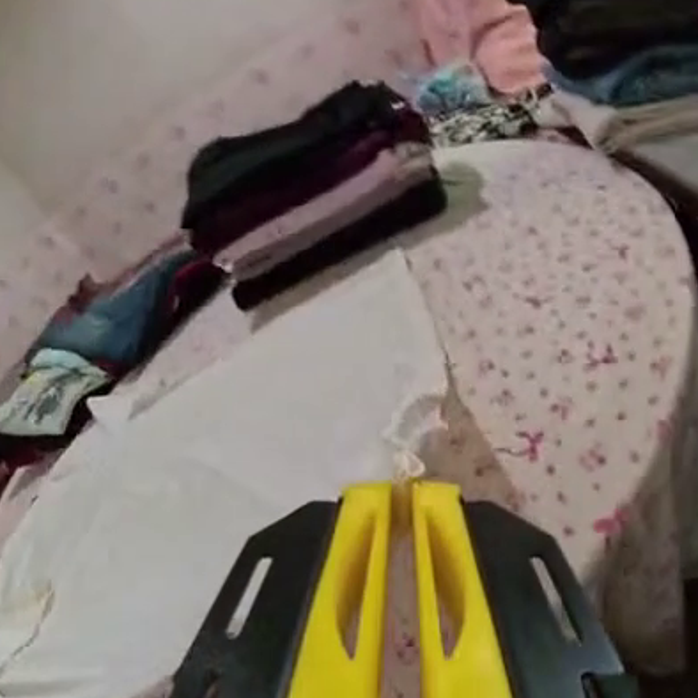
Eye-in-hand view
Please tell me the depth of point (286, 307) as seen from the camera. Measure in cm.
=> 69.5cm
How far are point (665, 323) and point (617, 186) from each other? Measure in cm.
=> 26.4cm
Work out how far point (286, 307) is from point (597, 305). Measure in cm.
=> 43.4cm
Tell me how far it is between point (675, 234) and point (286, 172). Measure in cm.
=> 45.8cm
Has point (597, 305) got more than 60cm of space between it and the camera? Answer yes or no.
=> no
